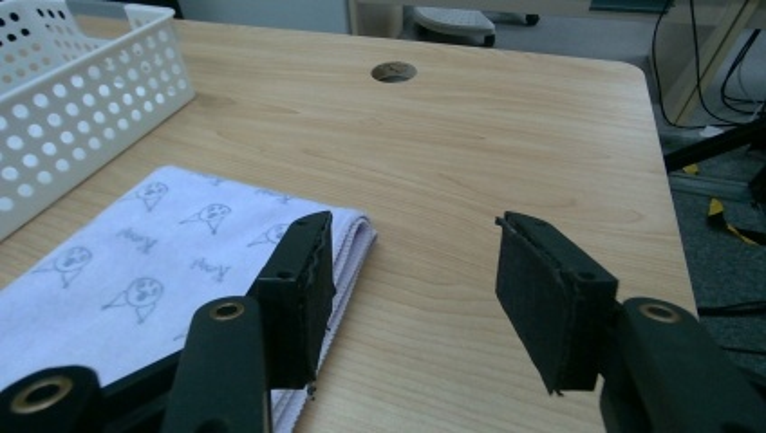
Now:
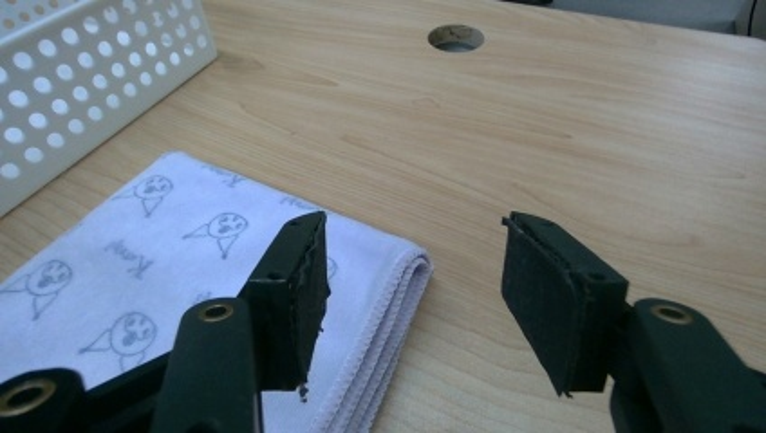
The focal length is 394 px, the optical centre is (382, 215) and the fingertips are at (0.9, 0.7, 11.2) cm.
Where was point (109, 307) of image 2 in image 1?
[124, 275]
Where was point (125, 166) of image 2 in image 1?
[121, 185]
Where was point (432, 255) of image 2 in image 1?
[375, 225]
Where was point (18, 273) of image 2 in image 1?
[47, 258]
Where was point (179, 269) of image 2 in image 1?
[179, 244]
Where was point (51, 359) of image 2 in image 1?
[81, 315]
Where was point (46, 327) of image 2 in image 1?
[74, 292]
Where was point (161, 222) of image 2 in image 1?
[161, 214]
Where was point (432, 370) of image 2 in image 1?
[379, 306]
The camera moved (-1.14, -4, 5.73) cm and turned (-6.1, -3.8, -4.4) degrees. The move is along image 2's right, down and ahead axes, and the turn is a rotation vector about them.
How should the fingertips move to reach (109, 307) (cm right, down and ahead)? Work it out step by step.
Match in image 1: (124, 275)
Lens distortion: small
Corrected for the turn = (124, 275) rotated by (6.1, 3.8, 4.4) degrees = (160, 213)
Shift in y = 213 − 307 = -94 px
Pixels from centre = 213 − 215 = -2 px
Depth = (focal length × move down − pixels from centre × move ahead) / shift = (394 × (-4) − (-2) × 5.73) / (-94) = (-1576 − (-11.46)) / (-94) = -1564.54 / (-94) = 16.6 cm
Right of the camera = (x − centre x) × depth / focal length = (109 − 382) × 16.6 / 394 = -11.5 cm
Down from the camera = (y − centre y) × depth / focal length = (307 − 215) × 16.6 / 394 = 3.9 cm
Offset = (right, down, depth) − fingertips = (-11.5, 3.9, 16.6) − (0.9, 0.7, 11.2) = (-12.4, 3.2, 5.4) cm
Is that point where the fingertips would close? no
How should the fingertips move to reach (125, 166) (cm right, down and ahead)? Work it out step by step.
Match in image 1: (121, 185)
Lens distortion: small
Corrected for the turn = (121, 185) rotated by (6.1, 3.8, 4.4) degrees = (158, 126)
Shift in y = 126 − 166 = -40 px
Pixels from centre = 126 − 215 = -89 px
Depth = (focal length × move down − pixels from centre × move ahead) / shift = (394 × (-4) − (-89) × 5.73) / (-40) = (-1576 − (-509.97)) / (-40) = -1066.03 / (-40) = 26.7 cm
Right of the camera = (x − centre x) × depth / focal length = (125 − 382) × 26.7 / 394 = -17.4 cm
Down from the camera = (y − centre y) × depth / focal length = (166 − 215) × 26.7 / 394 = -3.3 cm
Offset = (right, down, depth) − fingertips = (-17.4, -3.3, 26.7) − (0.9, 0.7, 11.2) = (-18.3, -4.0, 15.5) cm
Is that point where the fingertips would close? no
